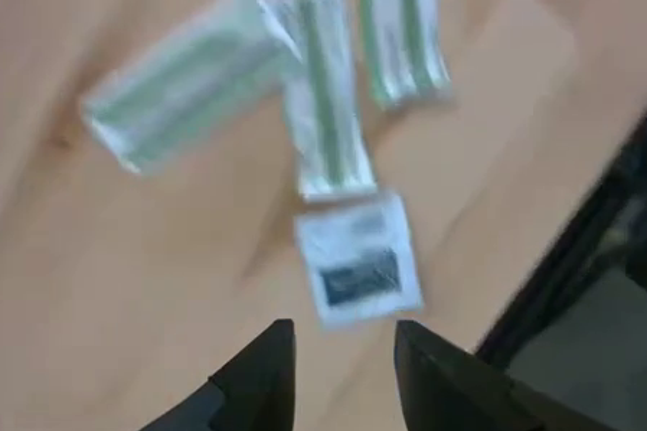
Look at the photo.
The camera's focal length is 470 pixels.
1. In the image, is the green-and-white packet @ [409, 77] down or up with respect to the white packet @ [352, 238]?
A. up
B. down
A. up
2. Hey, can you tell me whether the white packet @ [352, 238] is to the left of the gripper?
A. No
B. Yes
A. No
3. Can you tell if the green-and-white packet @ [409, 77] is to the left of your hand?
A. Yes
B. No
B. No
